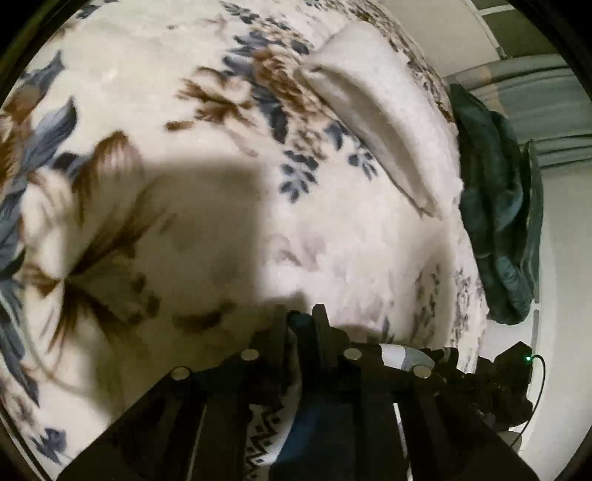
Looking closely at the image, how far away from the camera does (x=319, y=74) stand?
0.15 m

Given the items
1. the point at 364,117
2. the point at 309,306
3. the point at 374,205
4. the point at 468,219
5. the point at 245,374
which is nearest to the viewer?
the point at 245,374

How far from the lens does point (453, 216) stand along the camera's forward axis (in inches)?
15.68

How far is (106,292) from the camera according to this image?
7.6 centimetres

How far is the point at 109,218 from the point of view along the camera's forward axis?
0.260 ft

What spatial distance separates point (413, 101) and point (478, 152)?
538 mm

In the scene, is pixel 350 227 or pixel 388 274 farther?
pixel 388 274

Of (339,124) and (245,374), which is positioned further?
(339,124)

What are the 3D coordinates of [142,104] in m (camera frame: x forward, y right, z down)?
(0.087, -0.088, -0.083)

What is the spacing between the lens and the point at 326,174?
16.5cm

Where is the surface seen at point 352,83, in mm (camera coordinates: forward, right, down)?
(146, 46, -136)

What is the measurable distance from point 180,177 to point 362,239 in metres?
0.14

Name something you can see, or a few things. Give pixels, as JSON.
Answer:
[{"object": "white zigzag-patterned band", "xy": [265, 437]}, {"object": "small garment", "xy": [315, 426]}]

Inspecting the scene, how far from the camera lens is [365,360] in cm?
7.6

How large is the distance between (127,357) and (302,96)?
0.22 metres

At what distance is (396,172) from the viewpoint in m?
0.22

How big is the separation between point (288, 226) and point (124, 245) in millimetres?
95

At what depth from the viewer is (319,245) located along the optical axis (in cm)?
15.4
